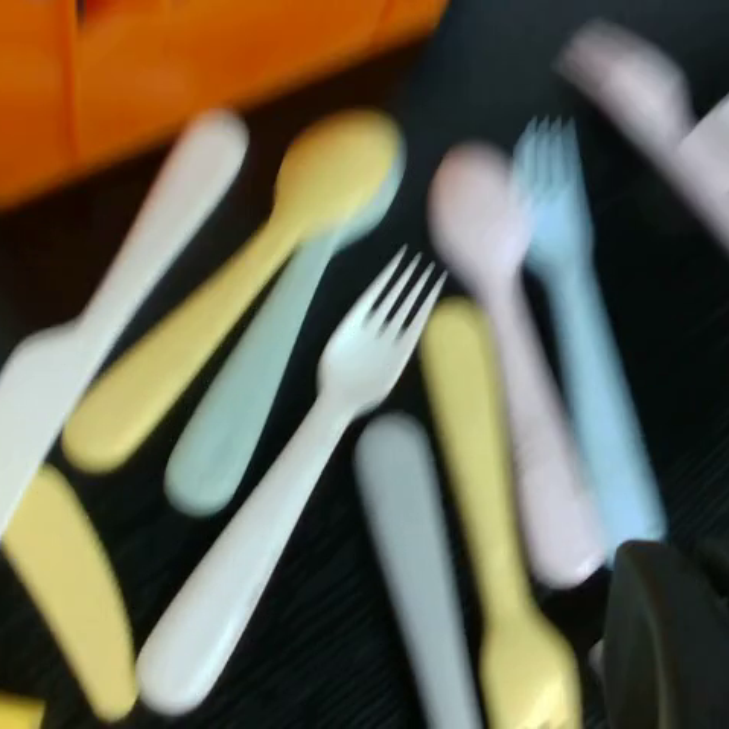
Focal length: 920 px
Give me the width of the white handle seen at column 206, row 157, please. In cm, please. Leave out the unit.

2.0

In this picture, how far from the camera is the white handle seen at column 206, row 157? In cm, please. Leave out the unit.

33.1

